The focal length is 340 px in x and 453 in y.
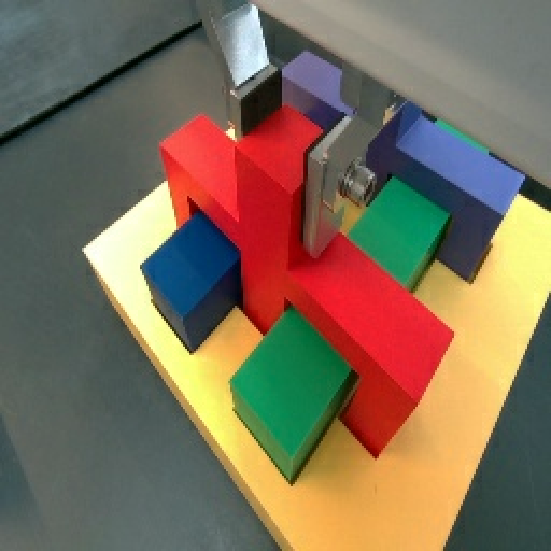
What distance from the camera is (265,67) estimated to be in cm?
12.9

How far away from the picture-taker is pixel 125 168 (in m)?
0.34

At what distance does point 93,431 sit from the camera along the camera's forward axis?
0.22 metres

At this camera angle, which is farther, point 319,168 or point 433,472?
point 433,472

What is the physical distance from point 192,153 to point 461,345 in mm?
164

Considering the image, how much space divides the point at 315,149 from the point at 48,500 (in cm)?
21.9

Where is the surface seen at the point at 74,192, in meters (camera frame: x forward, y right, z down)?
(0.322, -0.189, -0.060)

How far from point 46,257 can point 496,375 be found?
0.34 metres

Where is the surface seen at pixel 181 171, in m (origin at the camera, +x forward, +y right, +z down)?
(0.172, -0.045, -0.040)

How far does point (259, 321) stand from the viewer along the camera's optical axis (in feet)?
0.63

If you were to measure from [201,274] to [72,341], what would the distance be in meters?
0.14

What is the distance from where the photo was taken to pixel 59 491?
20.3 centimetres

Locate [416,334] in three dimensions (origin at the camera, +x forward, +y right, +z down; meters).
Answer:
(0.127, 0.056, 0.017)

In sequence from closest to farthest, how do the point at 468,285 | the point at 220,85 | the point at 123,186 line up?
1. the point at 468,285
2. the point at 123,186
3. the point at 220,85

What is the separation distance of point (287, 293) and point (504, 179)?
13.0 cm

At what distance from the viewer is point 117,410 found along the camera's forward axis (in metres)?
0.23

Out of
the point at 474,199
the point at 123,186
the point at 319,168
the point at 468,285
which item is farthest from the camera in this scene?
the point at 123,186

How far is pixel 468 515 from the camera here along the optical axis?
19.2 centimetres

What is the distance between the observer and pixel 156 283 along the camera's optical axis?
17.2cm

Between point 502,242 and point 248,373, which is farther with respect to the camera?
point 502,242

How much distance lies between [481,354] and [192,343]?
6.09 inches

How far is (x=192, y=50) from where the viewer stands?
438 millimetres
